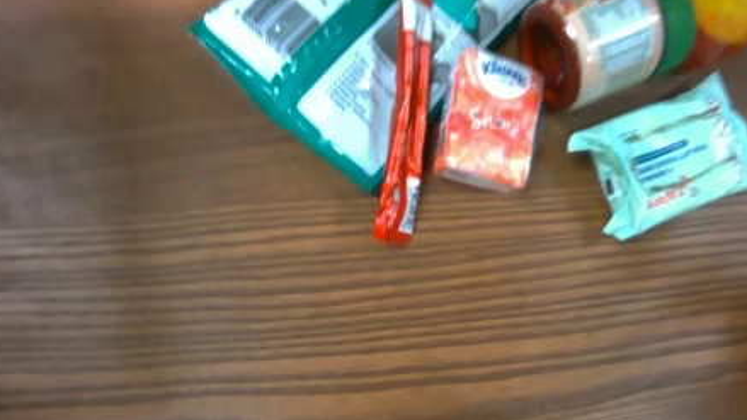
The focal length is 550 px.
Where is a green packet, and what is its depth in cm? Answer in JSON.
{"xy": [674, 153], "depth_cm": 34.7}
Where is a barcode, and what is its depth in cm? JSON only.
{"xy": [278, 17], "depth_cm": 31.7}
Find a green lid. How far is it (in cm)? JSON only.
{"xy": [683, 28], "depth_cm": 31.4}
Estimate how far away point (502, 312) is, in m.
0.347
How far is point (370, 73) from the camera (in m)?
0.325
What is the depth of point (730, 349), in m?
0.374
